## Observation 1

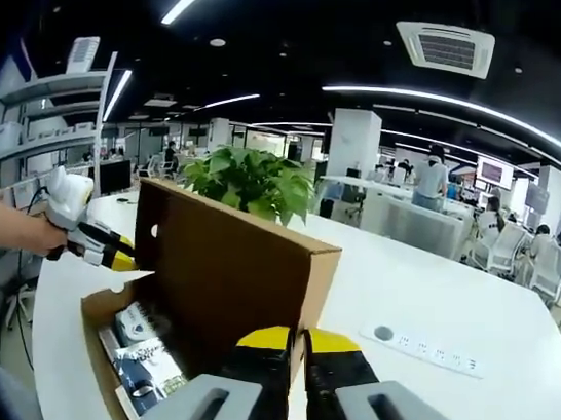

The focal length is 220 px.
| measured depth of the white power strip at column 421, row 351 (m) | 0.27 |
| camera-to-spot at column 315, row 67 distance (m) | 3.23 |
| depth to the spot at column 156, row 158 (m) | 4.74 |
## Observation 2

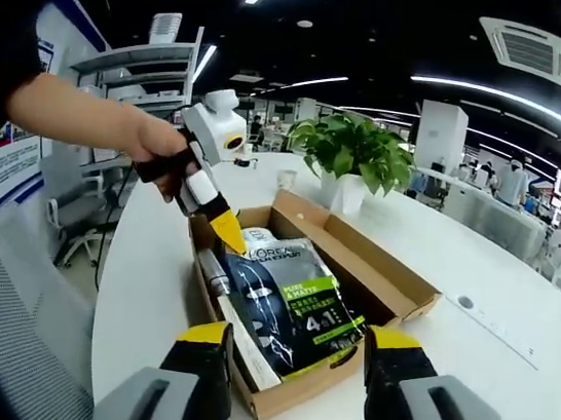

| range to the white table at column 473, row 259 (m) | 0.44 |
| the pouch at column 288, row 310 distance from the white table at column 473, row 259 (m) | 0.61 |
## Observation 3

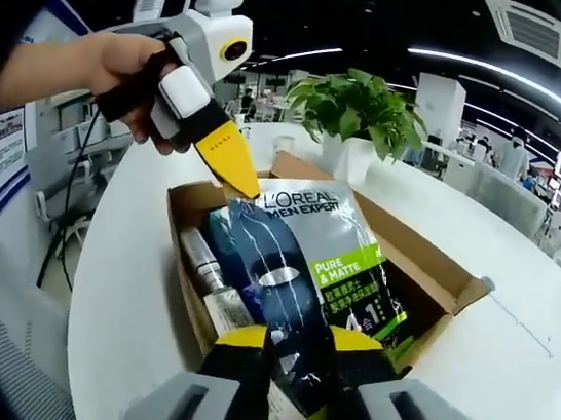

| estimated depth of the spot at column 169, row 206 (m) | 0.22 |
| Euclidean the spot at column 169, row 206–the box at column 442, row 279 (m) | 0.36 |
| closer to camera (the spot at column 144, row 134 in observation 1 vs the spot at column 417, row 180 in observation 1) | spot at column 417, row 180 in observation 1 |
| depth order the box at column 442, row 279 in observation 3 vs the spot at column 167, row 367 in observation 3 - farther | box at column 442, row 279 in observation 3 |
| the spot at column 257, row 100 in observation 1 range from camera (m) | 5.22 |
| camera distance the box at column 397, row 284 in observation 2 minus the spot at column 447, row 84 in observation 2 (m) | -2.68 |
